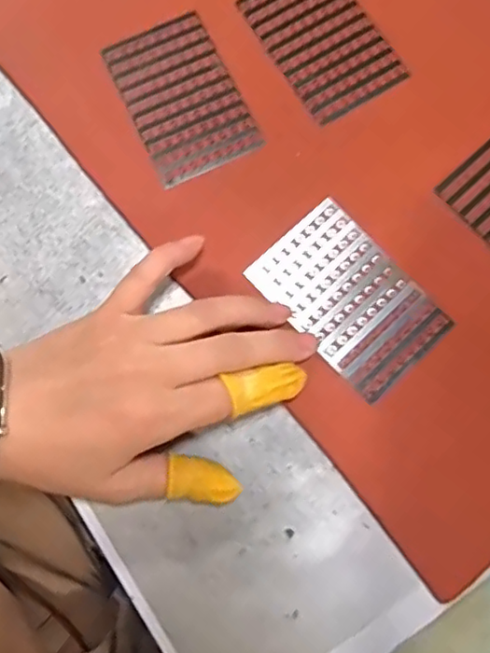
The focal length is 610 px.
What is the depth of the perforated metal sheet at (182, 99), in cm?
31.3
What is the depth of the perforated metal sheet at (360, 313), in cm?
29.4
